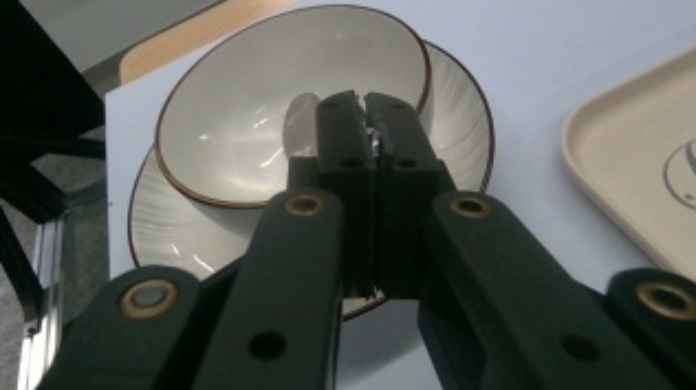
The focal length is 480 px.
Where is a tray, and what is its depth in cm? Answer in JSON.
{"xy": [679, 142], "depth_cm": 20.4}
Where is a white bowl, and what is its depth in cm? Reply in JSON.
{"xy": [322, 51], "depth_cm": 23.0}
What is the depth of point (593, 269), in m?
0.18
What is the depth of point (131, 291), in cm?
6.2
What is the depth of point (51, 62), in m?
1.13
